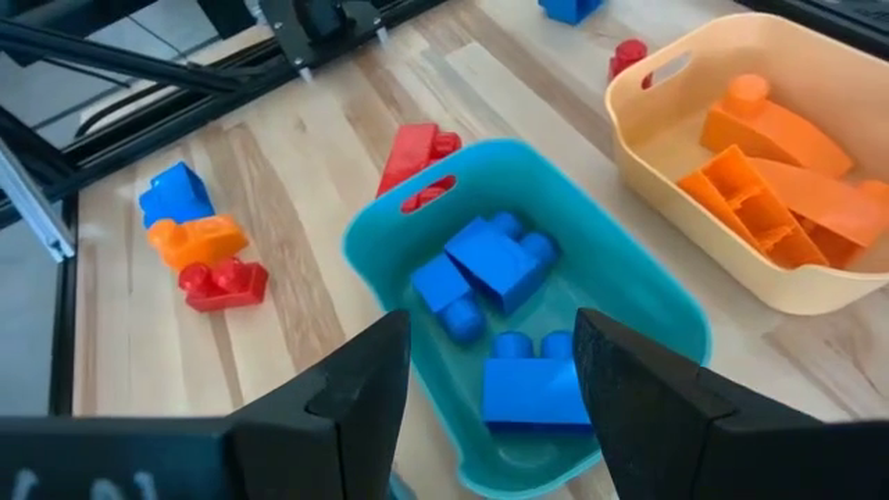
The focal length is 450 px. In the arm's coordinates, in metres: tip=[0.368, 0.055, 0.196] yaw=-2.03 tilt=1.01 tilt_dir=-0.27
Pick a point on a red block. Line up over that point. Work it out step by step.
Red block: pixel (227, 286)
Where the gripper would land: (559, 466)
Offset right in the image ≈ -0.248 m
Offset up in the image ≈ 0.142 m
Image right, in the arm's axes = (cos(yaw), sin(yaw)) = (cos(-2.03), sin(-2.03)) = (-0.443, -0.896)
Image up, in the arm's axes = (-sin(yaw), cos(yaw)) = (0.896, -0.443)
Move = offset right · image right + offset up · image up = -0.248 · (-0.443, -0.896) + 0.142 · (0.896, -0.443) = (0.237, 0.159) m
Target = tip + move = (0.368, 0.055) + (0.237, 0.159) = (0.605, 0.214) m
Length of the move = √(0.237² + 0.159²) = 0.285 m
Lined up to begin with (within 0.02 m)? 0.285 ≥ 0.02, so no
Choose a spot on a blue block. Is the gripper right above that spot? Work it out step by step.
Blue block: pixel (174, 200)
Where the gripper would land: (559, 466)
Offset right in the image ≈ -0.336 m
Offset up in the image ≈ 0.247 m
Image right, in the arm's axes = (cos(yaw), sin(yaw)) = (cos(-2.03), sin(-2.03)) = (-0.443, -0.896)
Image up, in the arm's axes = (-sin(yaw), cos(yaw)) = (0.896, -0.443)
Move = offset right · image right + offset up · image up = -0.336 · (-0.443, -0.896) + 0.247 · (0.896, -0.443) = (0.370, 0.192) m
Target = tip + move = (0.368, 0.055) + (0.370, 0.192) = (0.738, 0.247) m
Length of the move = √(0.370² + 0.192²) = 0.417 m
Lined up (within 0.02 m)? 0.417 ≥ 0.02, so no
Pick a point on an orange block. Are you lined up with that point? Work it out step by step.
Orange block: pixel (204, 240)
Where the gripper would land: (559, 466)
Offset right in the image ≈ -0.281 m
Offset up in the image ≈ 0.189 m
Image right, in the arm's axes = (cos(yaw), sin(yaw)) = (cos(-2.03), sin(-2.03)) = (-0.443, -0.896)
Image up, in the arm's axes = (-sin(yaw), cos(yaw)) = (0.896, -0.443)
Move = offset right · image right + offset up · image up = -0.281 · (-0.443, -0.896) + 0.189 · (0.896, -0.443) = (0.294, 0.168) m
Target = tip + move = (0.368, 0.055) + (0.294, 0.168) = (0.662, 0.223) m
Length of the move = √(0.294² + 0.168²) = 0.339 m
Lined up (within 0.02 m)? 0.339 ≥ 0.02, so no
